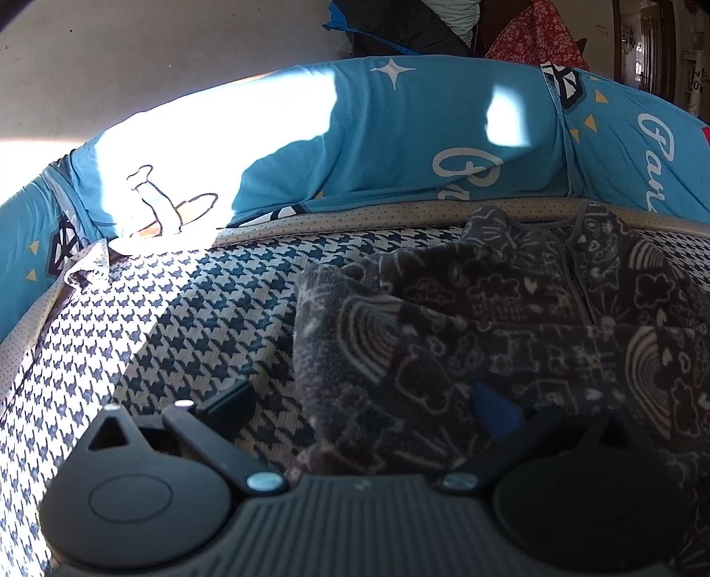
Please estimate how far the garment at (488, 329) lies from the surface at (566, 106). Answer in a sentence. Measured in 3D, the distance from the garment at (488, 329) to the surface at (566, 106) is 29.5 centimetres.
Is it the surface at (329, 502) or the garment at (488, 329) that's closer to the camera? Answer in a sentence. Comparing how far the surface at (329, 502) and the garment at (488, 329) are from the camera, the nearer is the surface at (329, 502).
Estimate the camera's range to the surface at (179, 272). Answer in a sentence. The surface at (179, 272) lies at roughly 30.5 centimetres from the camera.
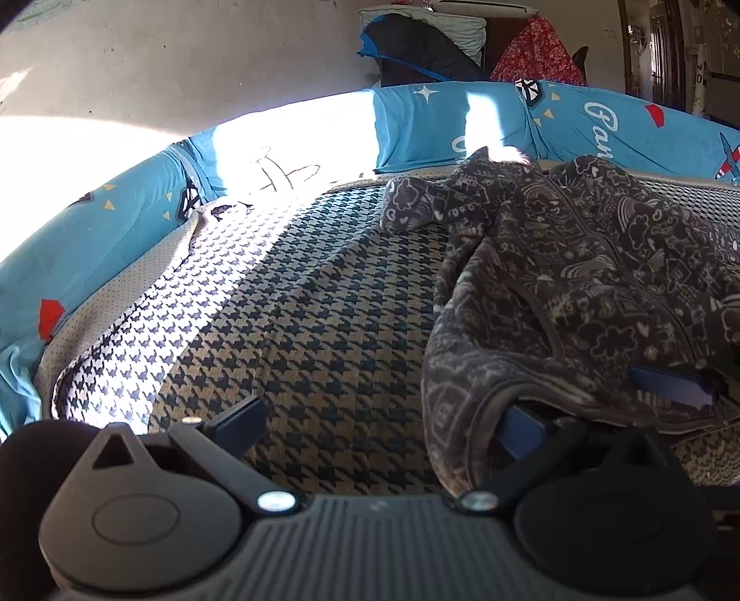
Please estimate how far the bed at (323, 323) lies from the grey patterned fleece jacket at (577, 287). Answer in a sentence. Measured in 3D, the distance from the bed at (323, 323) to the grey patterned fleece jacket at (577, 287) is 22.5 centimetres.
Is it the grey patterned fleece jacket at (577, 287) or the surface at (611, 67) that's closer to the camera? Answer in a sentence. Comparing how far the grey patterned fleece jacket at (577, 287) and the surface at (611, 67) are from the camera, the nearer is the grey patterned fleece jacket at (577, 287).
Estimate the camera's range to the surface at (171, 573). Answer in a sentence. The surface at (171, 573) lies at roughly 3.6 centimetres from the camera.
